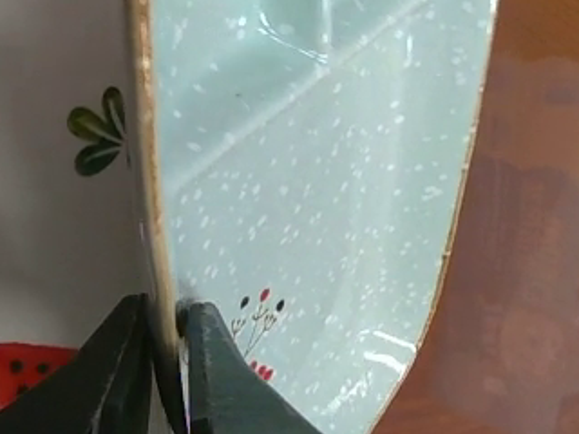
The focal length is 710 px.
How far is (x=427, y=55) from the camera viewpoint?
20.6 cm

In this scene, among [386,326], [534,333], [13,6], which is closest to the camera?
[13,6]

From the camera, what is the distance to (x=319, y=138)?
0.640ft

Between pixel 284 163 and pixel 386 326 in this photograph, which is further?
pixel 386 326

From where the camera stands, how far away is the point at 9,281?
154mm

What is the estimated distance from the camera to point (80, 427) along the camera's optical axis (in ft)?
0.261

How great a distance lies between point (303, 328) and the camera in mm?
220

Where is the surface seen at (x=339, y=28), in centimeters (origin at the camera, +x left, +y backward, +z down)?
(-1.3, -18.7, -5.0)

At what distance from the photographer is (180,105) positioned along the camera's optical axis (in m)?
0.161

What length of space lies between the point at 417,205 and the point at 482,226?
0.070 m

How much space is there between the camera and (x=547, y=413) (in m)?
0.276

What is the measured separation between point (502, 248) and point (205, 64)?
163 mm

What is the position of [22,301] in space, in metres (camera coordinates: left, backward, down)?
(0.062, -0.158, 0.020)

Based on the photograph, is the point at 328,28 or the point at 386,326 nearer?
the point at 328,28

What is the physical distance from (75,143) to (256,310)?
0.071 m

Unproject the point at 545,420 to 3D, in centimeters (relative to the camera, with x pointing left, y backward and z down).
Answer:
(-9.5, -27.7, 7.6)

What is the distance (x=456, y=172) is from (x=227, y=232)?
82 millimetres

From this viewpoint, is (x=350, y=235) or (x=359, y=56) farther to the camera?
(x=350, y=235)

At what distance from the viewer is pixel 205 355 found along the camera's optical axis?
0.108m

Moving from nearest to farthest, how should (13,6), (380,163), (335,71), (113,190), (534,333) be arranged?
(13,6) < (113,190) < (335,71) < (380,163) < (534,333)

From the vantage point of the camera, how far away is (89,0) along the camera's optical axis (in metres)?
0.153

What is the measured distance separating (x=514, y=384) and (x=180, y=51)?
19.7cm

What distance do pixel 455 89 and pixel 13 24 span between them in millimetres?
128
